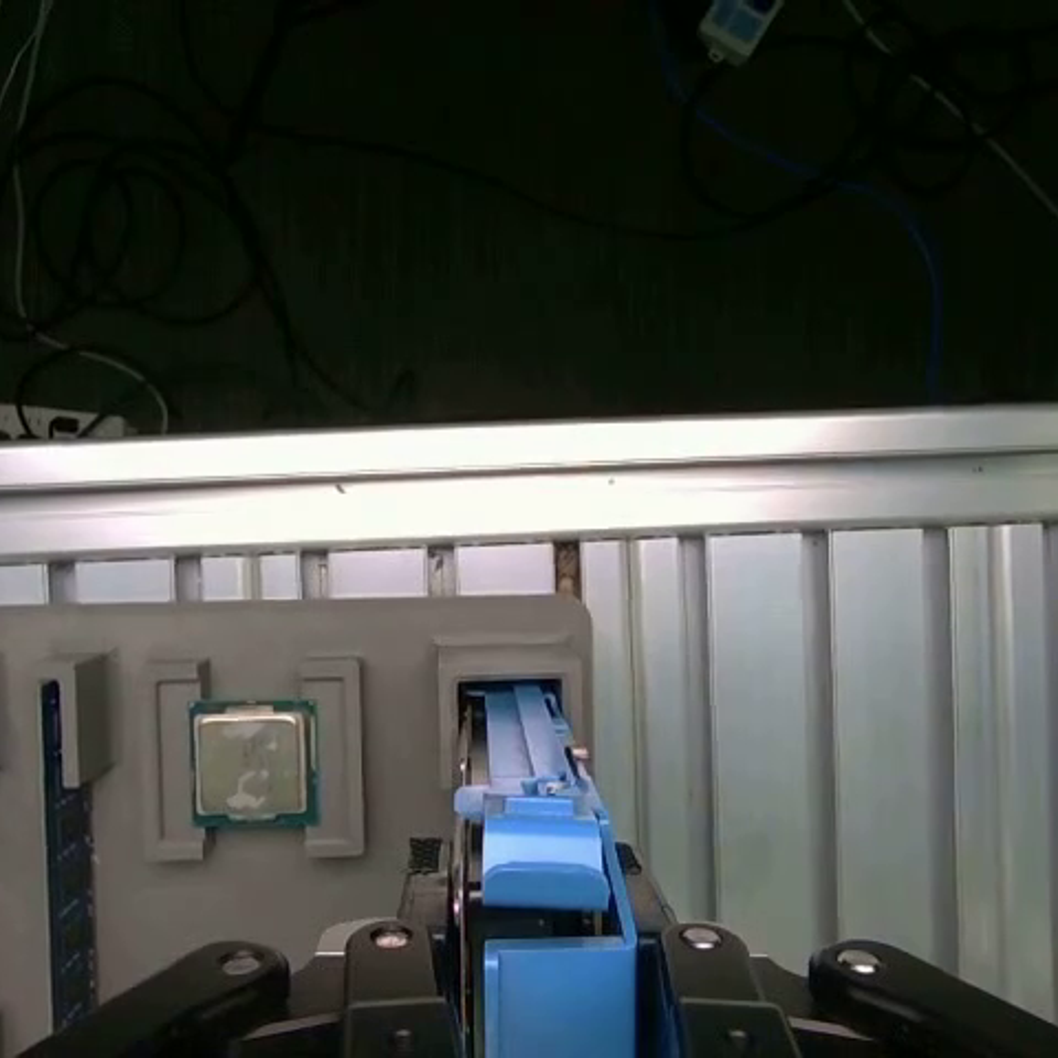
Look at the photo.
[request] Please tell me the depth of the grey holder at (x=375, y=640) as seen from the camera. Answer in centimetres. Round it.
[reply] 27 cm
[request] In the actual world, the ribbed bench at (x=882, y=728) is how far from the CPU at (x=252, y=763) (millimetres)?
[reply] 199 mm
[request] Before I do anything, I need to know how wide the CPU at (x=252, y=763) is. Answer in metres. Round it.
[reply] 0.04 m
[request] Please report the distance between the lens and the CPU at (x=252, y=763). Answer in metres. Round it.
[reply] 0.25 m
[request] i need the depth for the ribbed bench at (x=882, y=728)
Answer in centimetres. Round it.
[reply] 28 cm
